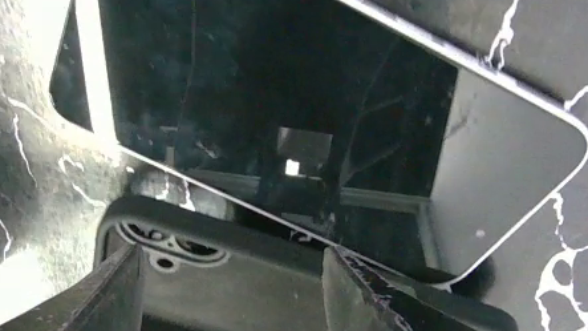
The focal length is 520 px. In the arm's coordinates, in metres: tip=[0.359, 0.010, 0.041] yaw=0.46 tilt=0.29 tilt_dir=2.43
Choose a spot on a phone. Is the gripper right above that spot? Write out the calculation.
Phone: at (240, 72)
Spot straight below the gripper: (239, 218)
Error right in the image ≈ -0.001 m
Error up in the image ≈ 0.044 m
Image right, in the arm's axes = (cos(yaw), sin(yaw)) = (cos(0.46), sin(0.46)) = (0.896, 0.444)
Image up, in the arm's axes = (-sin(yaw), cos(yaw)) = (-0.444, 0.896)
Move = error right × image right + error up × image up = -0.001 × (0.896, 0.444) + 0.044 × (-0.444, 0.896) = (-0.020, 0.039) m
New position = tip + move = (0.359, 0.010) + (-0.020, 0.039) = (0.339, 0.049) m
Length of the move = √((-0.020)² + 0.039²) = 0.044 m
Lined up (within 0.02 m)? 0.044 ≥ 0.02, so no
